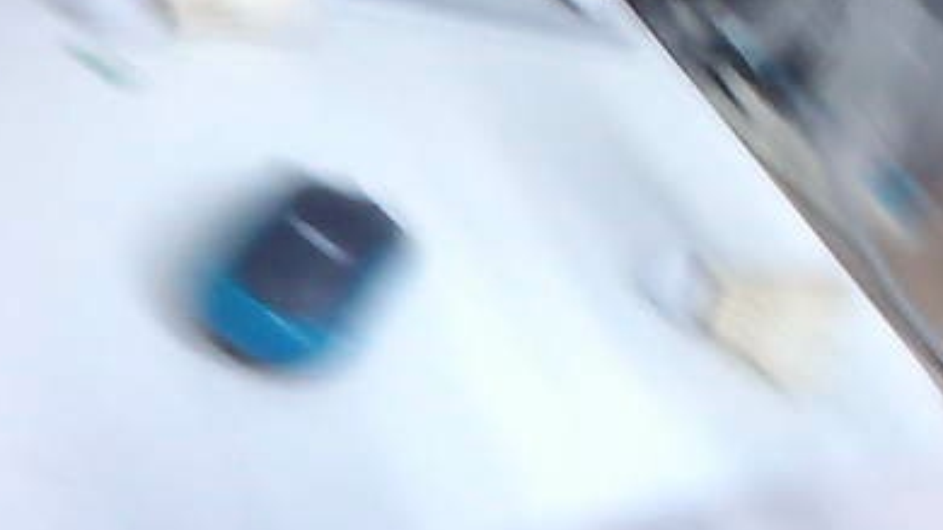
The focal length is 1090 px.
Q: What's the grasp width for the mouse, in cm? Number only.
A: 4.7
